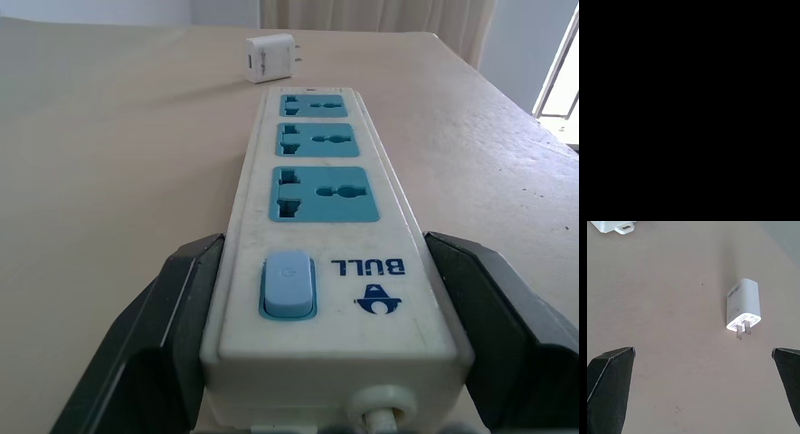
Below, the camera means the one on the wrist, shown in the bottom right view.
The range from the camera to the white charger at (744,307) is 9.4 in.
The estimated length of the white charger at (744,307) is 2.5 in.
